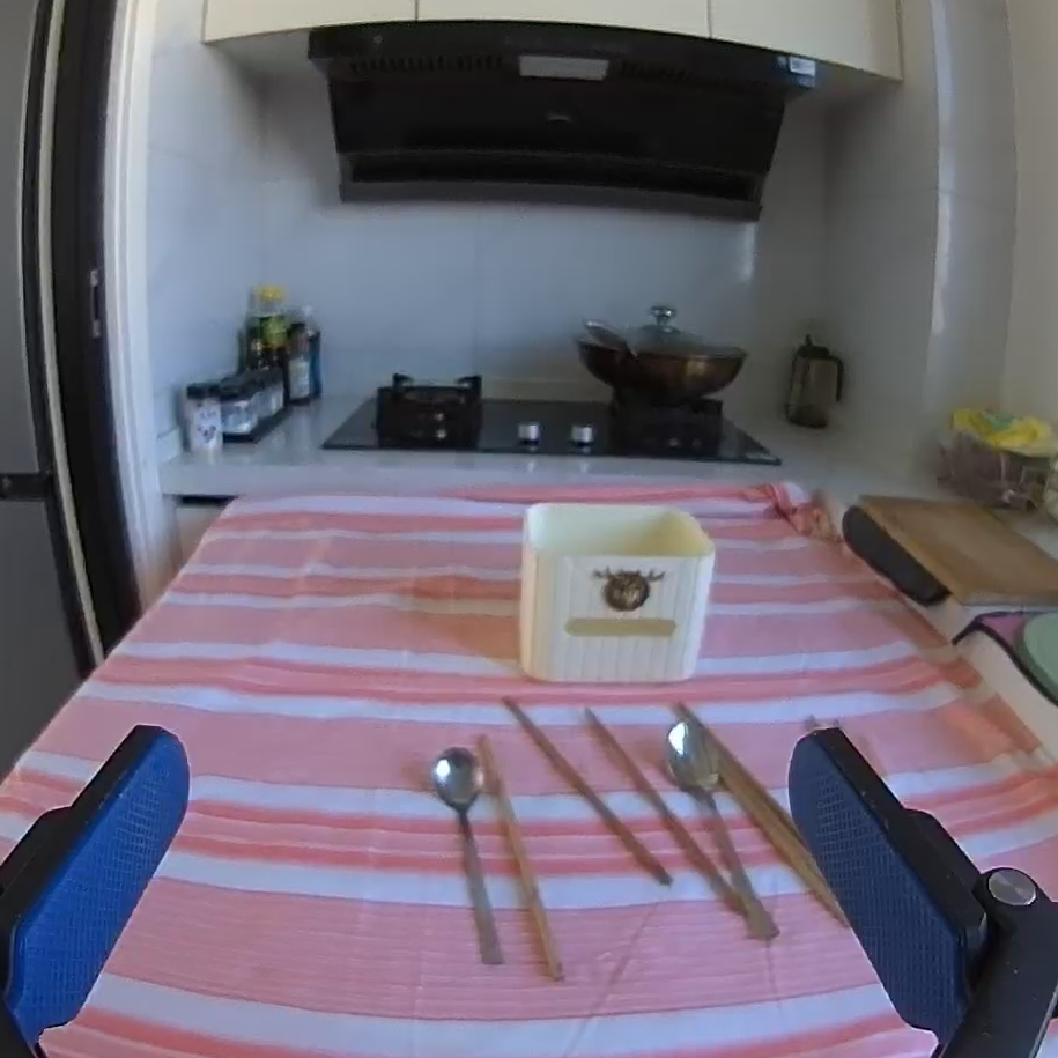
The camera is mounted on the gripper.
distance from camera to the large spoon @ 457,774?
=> ~18.9 inches
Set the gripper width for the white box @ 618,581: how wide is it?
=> ~6.3 inches
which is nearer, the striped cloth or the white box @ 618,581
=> the striped cloth
